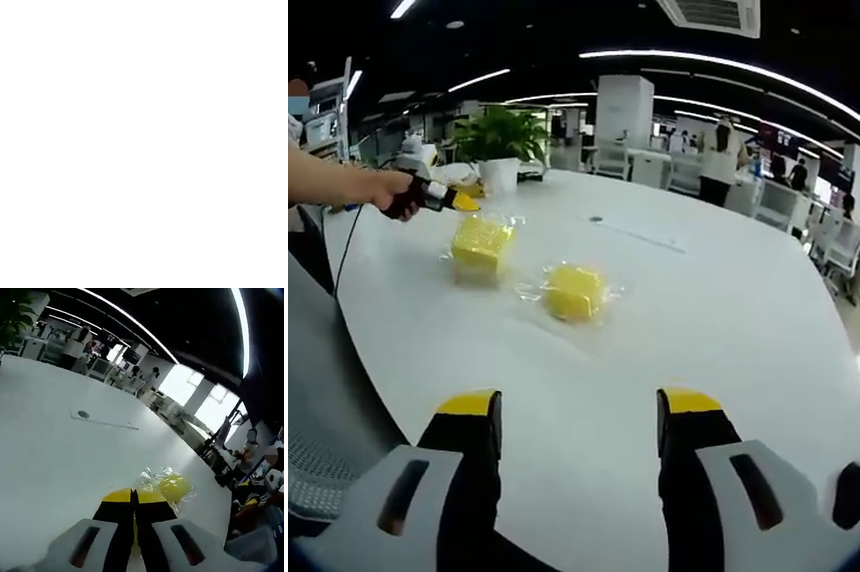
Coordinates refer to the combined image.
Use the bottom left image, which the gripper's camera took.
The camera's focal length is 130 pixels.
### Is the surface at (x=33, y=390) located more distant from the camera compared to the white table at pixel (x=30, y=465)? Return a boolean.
true

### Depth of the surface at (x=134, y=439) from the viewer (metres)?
0.450 m

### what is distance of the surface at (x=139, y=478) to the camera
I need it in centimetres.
29.1 cm

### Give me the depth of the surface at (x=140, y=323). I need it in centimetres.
296.3 cm

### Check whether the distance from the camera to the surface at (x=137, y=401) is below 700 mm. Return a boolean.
false

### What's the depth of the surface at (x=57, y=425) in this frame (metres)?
0.259 m

